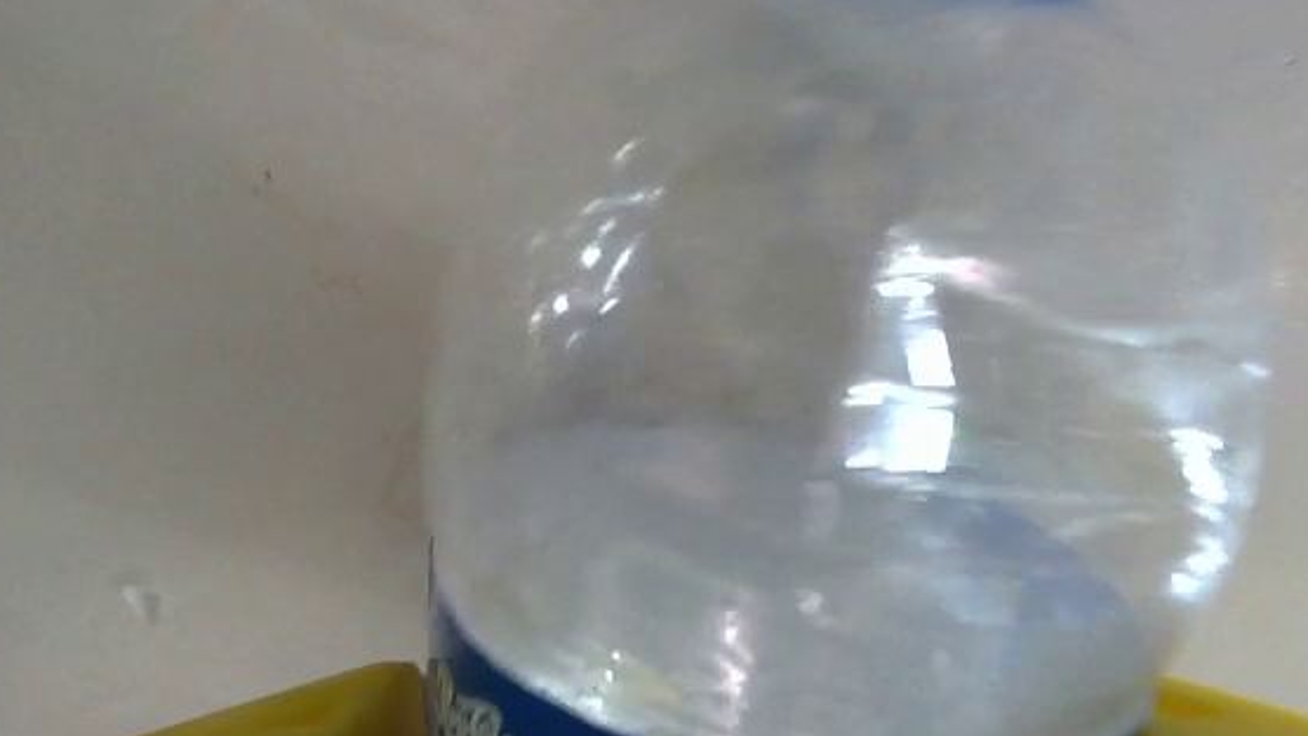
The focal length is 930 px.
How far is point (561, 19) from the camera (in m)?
0.090
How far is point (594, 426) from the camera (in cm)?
9.2
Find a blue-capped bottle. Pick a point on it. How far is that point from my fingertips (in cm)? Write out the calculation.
Where the fingertips would meet: pixel (736, 709), depth ~ 9.4 cm
Blue-capped bottle: pixel (848, 400), depth ~ 9.2 cm
Ahead = object depth - fingertip depth = 9.2 - 9.4 = -0.2 cm
Right of the fingertips ~ 1.1 cm
Down from the fingertips ~ -3.1 cm
Total distance = sqrt(ahead**2 + right**2 + down**2) = sqrt((-0.2)**2 + 1.1**2 + (-3.1)**2) = 3.3 cm
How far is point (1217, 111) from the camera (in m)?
0.087
